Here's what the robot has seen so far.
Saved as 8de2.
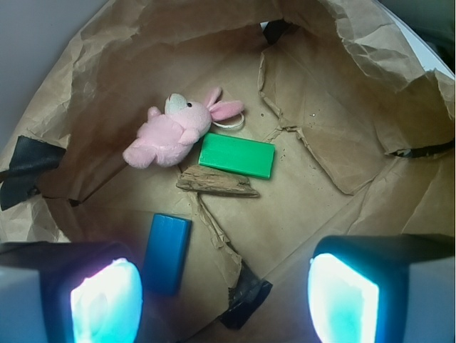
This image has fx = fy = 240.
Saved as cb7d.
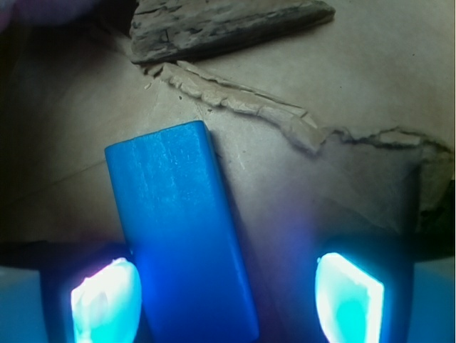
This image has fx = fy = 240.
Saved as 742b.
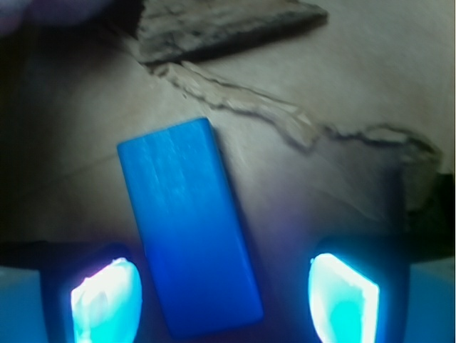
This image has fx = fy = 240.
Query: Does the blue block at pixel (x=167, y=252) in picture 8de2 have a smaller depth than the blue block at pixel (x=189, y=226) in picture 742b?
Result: no
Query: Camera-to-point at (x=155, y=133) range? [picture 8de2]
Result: 18.6 centimetres
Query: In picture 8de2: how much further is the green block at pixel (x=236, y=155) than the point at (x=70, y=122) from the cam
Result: 7.3 centimetres
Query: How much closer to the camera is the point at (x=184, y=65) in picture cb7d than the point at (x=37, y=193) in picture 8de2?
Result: 3.0 centimetres
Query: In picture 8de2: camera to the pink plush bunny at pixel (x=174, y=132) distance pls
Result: 18.9 centimetres
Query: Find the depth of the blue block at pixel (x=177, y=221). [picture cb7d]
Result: 7.1 centimetres
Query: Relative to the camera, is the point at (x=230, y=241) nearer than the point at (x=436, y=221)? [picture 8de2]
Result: no
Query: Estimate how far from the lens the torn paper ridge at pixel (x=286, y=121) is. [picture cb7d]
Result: 8.1 centimetres
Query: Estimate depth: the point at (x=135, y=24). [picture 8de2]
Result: 15.6 centimetres
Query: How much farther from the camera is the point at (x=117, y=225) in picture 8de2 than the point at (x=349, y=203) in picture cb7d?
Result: 13.8 centimetres
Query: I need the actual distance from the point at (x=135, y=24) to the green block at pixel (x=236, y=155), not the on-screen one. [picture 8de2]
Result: 12.6 centimetres
